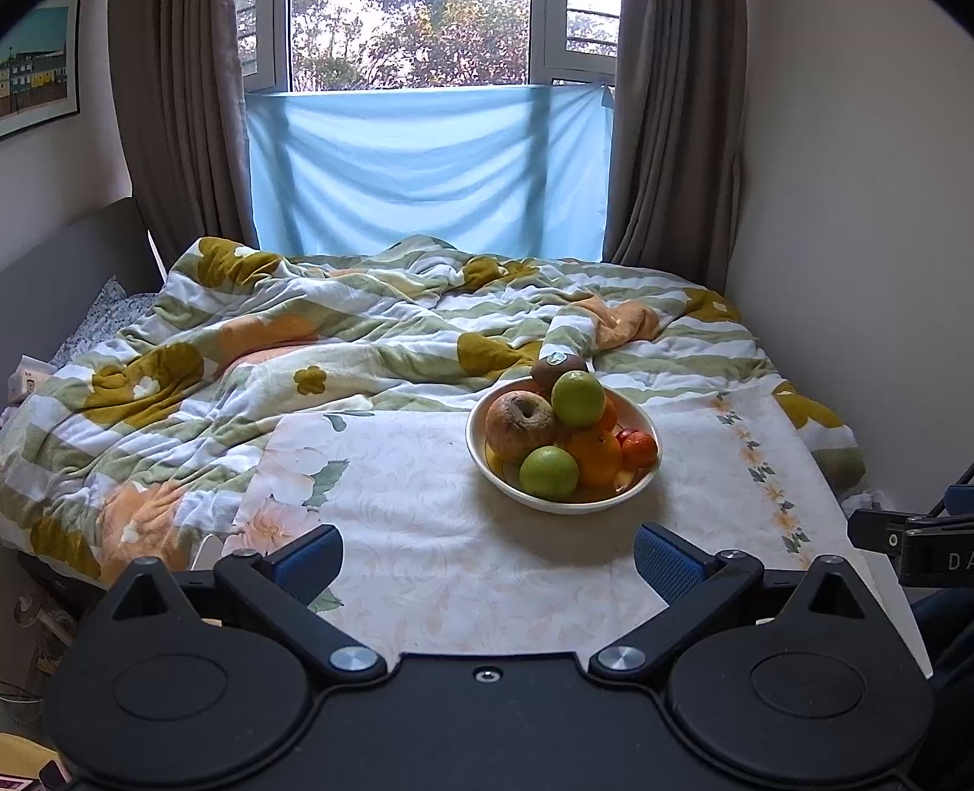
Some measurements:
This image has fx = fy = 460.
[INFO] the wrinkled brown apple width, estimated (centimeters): 7.0
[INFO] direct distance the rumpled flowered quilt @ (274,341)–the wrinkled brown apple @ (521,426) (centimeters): 73.0
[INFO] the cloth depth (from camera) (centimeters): 40.0
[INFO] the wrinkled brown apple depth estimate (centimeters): 40.7
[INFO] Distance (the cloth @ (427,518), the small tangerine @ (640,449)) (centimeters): 20.7
